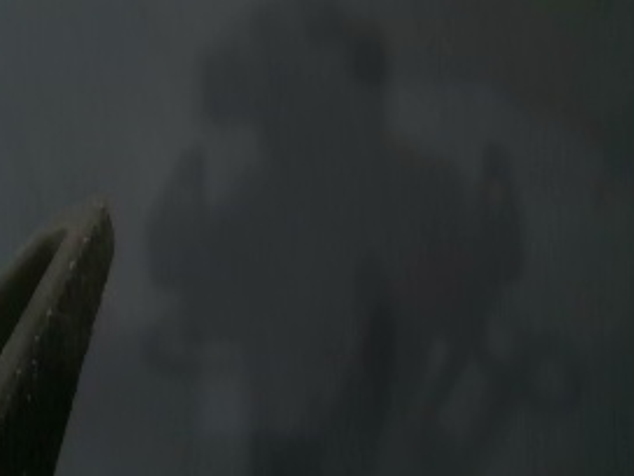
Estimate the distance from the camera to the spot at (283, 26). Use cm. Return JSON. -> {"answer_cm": 24.4}
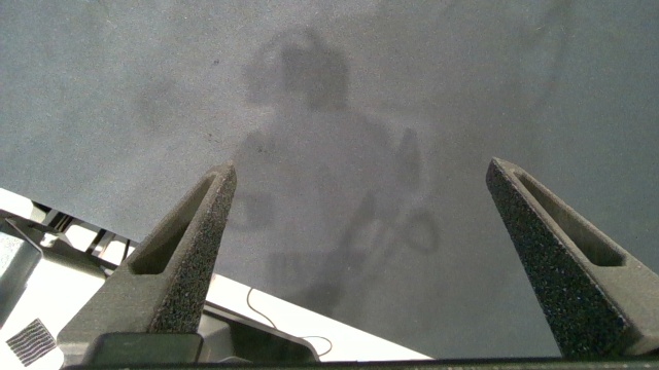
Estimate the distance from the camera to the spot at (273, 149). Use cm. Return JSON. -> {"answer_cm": 21.9}
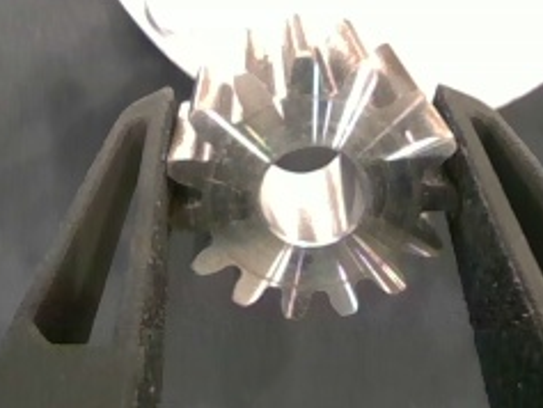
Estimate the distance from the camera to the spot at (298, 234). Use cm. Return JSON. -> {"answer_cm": 11.0}
